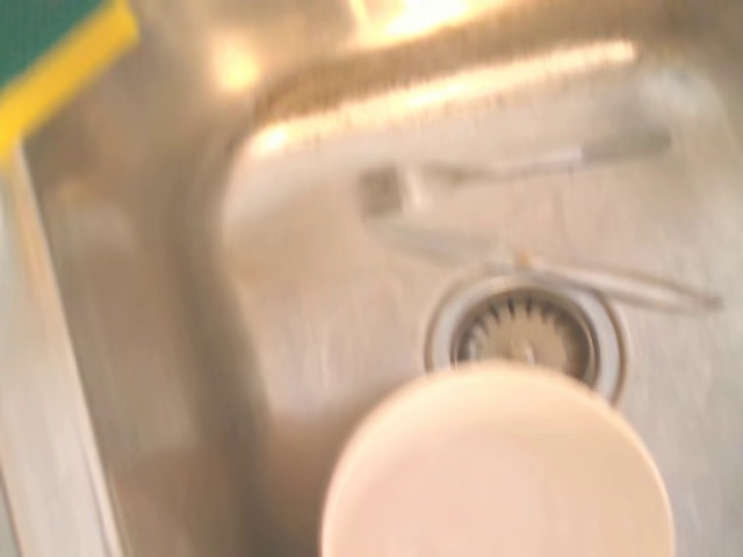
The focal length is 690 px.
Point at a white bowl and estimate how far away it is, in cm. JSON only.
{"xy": [493, 458], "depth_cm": 36.0}
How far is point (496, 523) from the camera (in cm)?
36.0
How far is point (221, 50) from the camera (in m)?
0.417
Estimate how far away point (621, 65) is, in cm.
45.1
